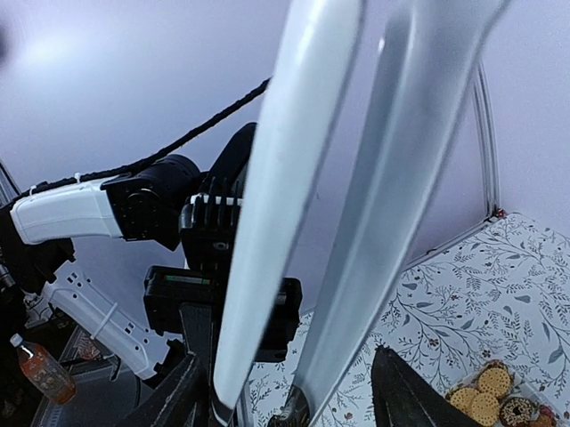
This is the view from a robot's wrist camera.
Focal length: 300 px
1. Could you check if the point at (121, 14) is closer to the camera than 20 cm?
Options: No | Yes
No
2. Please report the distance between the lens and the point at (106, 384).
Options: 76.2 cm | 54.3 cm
54.3 cm
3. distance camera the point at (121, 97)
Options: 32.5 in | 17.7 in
17.7 in
